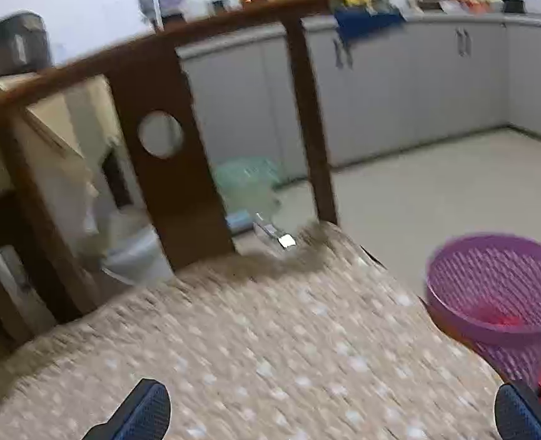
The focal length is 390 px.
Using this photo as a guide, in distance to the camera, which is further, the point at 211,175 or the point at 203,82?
the point at 203,82

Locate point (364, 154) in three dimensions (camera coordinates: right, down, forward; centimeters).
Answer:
(47.7, -34.6, 192.6)

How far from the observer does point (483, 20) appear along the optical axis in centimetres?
175.3

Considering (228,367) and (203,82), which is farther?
(203,82)

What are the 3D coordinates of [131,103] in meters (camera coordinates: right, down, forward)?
(-0.170, -0.142, 0.431)

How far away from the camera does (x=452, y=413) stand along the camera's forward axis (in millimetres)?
257

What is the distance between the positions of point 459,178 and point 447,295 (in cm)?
129.9

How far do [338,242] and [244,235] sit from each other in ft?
3.415

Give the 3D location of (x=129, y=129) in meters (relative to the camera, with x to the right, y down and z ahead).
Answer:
(-0.173, -0.112, 0.439)

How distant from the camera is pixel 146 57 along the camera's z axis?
0.414 metres

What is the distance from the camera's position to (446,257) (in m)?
0.503

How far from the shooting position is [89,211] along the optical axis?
1.651 feet

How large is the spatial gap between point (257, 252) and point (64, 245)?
26.7 cm

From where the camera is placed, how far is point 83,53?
1.763 meters

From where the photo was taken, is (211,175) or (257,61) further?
(257,61)

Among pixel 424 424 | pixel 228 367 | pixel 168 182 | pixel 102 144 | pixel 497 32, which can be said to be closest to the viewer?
pixel 424 424

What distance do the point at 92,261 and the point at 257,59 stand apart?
1.088m

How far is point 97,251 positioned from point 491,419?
1.003 m

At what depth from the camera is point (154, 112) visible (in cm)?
44.2

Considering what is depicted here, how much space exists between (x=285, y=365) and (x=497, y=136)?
228.2cm

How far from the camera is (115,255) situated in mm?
960

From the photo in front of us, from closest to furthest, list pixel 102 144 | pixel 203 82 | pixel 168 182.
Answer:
1. pixel 168 182
2. pixel 102 144
3. pixel 203 82

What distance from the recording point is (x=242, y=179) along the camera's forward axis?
156.0 cm
